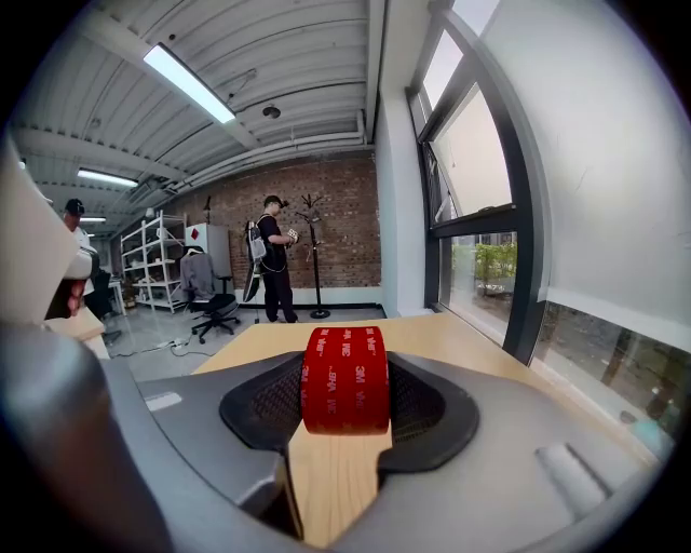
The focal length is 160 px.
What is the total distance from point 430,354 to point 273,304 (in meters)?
2.057

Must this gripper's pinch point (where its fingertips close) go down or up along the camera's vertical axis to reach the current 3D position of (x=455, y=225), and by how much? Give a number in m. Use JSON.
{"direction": "up", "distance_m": 0.360}

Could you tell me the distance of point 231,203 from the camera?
2.495m

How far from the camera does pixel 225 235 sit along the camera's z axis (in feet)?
8.022

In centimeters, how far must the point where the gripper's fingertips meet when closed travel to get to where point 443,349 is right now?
28.8

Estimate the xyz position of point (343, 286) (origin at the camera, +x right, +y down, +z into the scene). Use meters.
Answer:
(-0.043, 0.218, 2.615)

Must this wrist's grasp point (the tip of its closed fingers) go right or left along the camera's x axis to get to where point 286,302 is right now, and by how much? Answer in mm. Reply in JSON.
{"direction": "left", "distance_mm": 712}

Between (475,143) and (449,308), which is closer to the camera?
(475,143)

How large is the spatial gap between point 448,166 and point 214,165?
333.2 centimetres

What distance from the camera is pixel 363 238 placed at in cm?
246.6

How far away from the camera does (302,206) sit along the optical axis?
2.447 meters

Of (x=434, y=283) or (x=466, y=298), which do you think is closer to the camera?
(x=466, y=298)

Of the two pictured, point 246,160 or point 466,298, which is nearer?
point 466,298

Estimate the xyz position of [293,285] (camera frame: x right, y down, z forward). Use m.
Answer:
(-0.906, 0.210, 2.672)

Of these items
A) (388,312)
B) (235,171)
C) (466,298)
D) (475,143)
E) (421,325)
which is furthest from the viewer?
(235,171)

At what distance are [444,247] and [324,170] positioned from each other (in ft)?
7.040

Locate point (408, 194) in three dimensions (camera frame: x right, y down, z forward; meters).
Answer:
(0.524, -0.662, 1.244)

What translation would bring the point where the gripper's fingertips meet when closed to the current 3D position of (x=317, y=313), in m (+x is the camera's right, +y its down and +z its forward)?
(-0.424, 0.559, 2.283)

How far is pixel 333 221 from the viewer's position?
245.7 centimetres

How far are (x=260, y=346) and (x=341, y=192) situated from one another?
2483 mm

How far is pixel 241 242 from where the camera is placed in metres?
2.599

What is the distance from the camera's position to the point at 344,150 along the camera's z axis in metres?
2.237

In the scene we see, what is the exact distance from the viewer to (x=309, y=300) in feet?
8.847

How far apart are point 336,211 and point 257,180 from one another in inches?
60.69

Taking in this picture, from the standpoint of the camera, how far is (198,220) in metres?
2.575

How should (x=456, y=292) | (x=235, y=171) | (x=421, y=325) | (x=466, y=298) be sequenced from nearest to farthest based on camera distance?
(x=421, y=325) < (x=466, y=298) < (x=456, y=292) < (x=235, y=171)

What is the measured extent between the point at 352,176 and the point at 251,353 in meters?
2.645
